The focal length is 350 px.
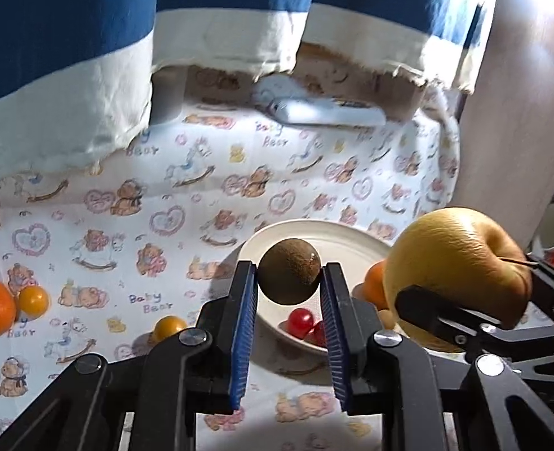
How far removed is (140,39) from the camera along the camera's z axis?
0.14 meters

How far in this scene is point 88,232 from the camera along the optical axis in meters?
0.28

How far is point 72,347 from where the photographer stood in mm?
239

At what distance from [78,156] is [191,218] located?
0.20 m

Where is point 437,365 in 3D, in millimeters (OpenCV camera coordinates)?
(40, 37, 76)

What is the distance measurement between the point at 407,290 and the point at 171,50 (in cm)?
21.6

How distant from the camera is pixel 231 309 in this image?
0.10 m

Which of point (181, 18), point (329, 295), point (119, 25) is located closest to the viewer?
point (329, 295)

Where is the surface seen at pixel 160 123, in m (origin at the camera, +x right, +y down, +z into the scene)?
(-0.102, -0.086, 0.279)

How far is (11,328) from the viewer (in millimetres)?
229

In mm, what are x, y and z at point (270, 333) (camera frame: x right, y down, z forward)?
(-6, 97, 301)

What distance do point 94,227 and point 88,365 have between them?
0.24 metres

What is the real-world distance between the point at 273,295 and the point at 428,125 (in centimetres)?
47.0

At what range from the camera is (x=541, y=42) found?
34.5 centimetres

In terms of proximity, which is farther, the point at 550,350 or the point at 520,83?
the point at 520,83

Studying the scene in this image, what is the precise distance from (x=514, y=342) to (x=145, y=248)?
0.31 meters

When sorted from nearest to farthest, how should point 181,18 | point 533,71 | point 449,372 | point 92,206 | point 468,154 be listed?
1. point 449,372
2. point 181,18
3. point 92,206
4. point 533,71
5. point 468,154

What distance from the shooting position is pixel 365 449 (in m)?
0.21

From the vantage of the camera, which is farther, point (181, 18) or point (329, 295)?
point (181, 18)

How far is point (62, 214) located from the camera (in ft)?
0.83

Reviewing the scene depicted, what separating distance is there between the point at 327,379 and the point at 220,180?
0.673ft

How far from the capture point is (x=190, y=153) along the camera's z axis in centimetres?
29.2

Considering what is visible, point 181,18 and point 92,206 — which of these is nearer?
point 181,18
